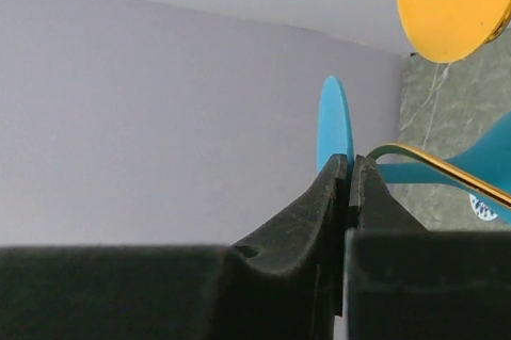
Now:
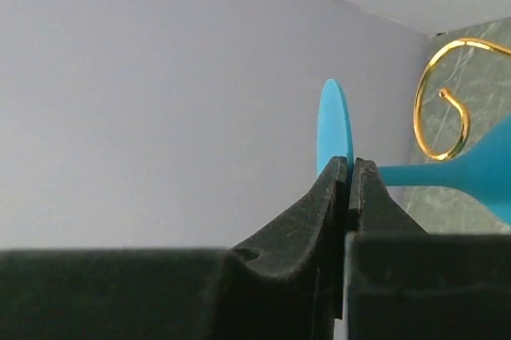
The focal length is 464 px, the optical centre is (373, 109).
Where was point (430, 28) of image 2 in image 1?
[401, 49]
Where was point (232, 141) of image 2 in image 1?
[200, 190]
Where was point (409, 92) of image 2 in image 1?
[386, 117]
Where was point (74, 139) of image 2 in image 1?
[25, 207]
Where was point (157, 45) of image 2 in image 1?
[110, 97]
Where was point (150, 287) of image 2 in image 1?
on the gripper
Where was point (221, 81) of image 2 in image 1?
[183, 128]
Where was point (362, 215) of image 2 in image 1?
on the gripper
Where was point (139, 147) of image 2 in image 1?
[99, 208]
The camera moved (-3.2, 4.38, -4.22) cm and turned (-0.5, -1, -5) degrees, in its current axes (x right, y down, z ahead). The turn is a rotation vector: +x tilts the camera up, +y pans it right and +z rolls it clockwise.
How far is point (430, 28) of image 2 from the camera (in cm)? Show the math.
Same point in image 1: (401, 49)
Lens distortion: small
Corrected for the turn = (401, 49) rotated by (0.5, 1, 5) degrees = (414, 48)
Disparity in y = 48 - 28 = 20 px
Pixels from centre = 48 - 109 = -61 px
Depth = (focal length * move down - pixels from centre * move ahead) / disparity = (464 * 4.38 - (-61) * (-4.22)) / 20 = (2032.32 - 257.42) / 20 = 1774.9 / 20 = 88.7 cm
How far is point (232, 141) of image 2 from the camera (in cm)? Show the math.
Same point in image 1: (200, 190)
Lens distortion: small
Corrected for the turn = (200, 190) rotated by (0.5, 1, 5) degrees = (203, 170)
Disparity in x = 203 - 232 = -29 px
Pixels from centre = 203 - 373 = -170 px
Depth = (focal length * move right - pixels from centre * move ahead) / disparity = (464 * (-3.2) - (-170) * (-4.22)) / (-29) = (-1484.8 - 717.4) / (-29) = -2202.2 / (-29) = 75.9 cm
